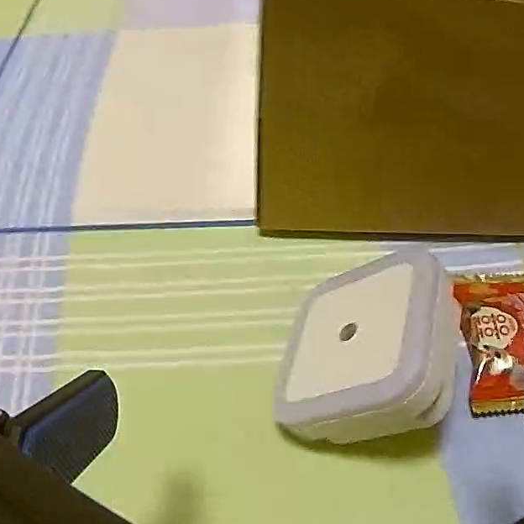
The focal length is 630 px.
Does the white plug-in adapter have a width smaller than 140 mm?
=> Yes.
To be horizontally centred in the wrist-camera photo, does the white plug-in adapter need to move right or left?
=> Left.
